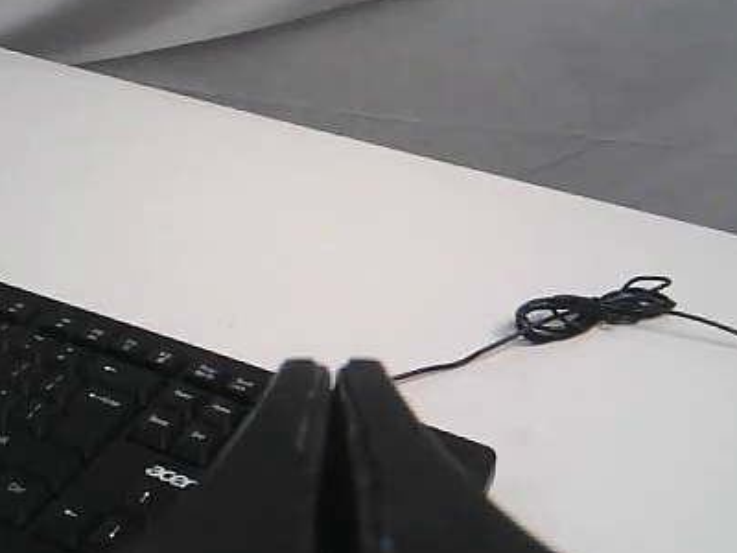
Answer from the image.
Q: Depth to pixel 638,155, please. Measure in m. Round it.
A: Looks like 1.08 meters.
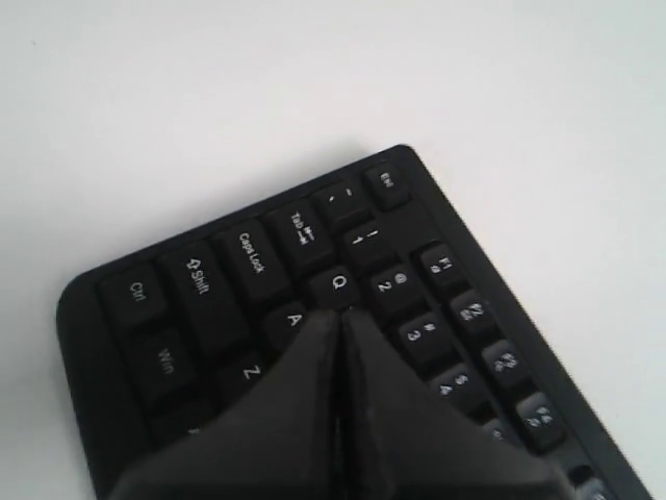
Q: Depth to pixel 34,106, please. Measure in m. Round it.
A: Looks like 0.21 meters.
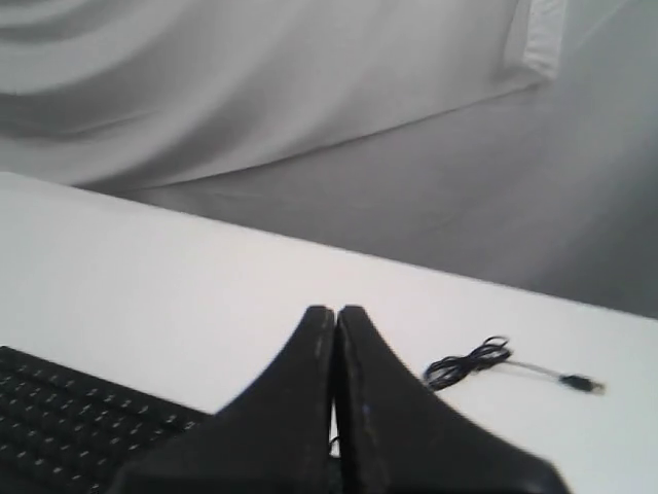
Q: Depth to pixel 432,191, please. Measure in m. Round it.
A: Looks like 1.09 meters.
